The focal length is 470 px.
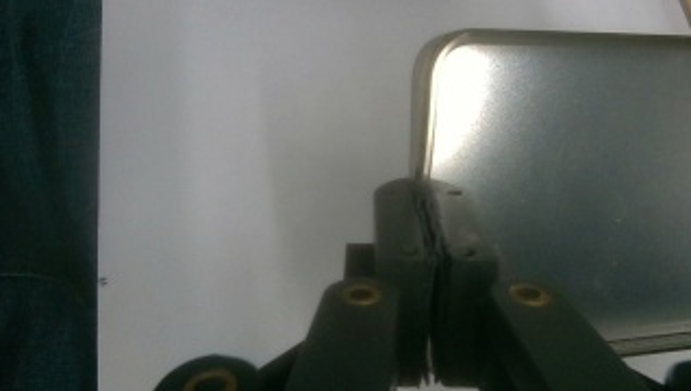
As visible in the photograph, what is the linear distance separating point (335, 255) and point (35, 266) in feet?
0.426

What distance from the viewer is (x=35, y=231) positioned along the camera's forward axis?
0.700ft

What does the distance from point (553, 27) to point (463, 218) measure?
18.8 centimetres

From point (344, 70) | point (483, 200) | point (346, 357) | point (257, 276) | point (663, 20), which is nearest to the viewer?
point (346, 357)

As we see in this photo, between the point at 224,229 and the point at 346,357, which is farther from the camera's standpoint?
the point at 224,229

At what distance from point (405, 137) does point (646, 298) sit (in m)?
0.116

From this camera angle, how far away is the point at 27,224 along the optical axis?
213 millimetres

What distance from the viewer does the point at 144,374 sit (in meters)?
0.174

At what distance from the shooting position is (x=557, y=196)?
100 millimetres

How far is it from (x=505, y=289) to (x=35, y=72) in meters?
0.240

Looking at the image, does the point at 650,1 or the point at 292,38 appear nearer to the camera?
the point at 292,38

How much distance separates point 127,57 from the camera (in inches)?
8.07

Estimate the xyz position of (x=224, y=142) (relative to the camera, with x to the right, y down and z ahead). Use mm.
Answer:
(-50, -22, 199)

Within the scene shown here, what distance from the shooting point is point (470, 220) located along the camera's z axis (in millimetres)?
84

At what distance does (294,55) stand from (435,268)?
0.518 ft

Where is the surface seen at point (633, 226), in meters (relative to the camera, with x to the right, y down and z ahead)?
(0.067, 0.007, 0.106)

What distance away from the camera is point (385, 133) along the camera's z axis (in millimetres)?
205

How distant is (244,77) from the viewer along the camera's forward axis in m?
0.207

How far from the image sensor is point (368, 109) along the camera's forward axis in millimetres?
208

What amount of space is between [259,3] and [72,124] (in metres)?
0.103

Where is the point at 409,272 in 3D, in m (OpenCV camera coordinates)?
(0.011, 0.013, 0.077)

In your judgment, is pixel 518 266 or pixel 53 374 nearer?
pixel 518 266

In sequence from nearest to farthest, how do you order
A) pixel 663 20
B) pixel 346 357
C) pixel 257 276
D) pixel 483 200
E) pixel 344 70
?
pixel 346 357
pixel 483 200
pixel 257 276
pixel 344 70
pixel 663 20
